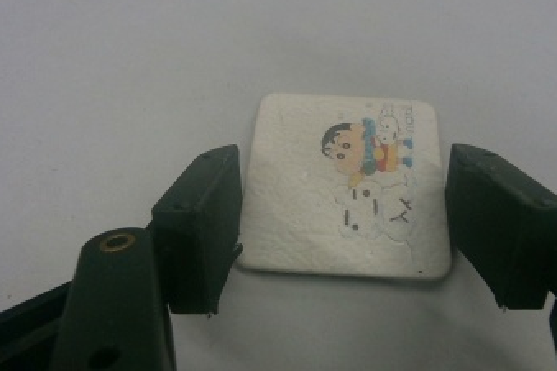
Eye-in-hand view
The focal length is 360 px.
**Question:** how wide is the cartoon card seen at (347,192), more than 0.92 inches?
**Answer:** Yep.

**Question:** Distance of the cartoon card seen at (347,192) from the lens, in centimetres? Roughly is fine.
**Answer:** Approx. 9 centimetres.

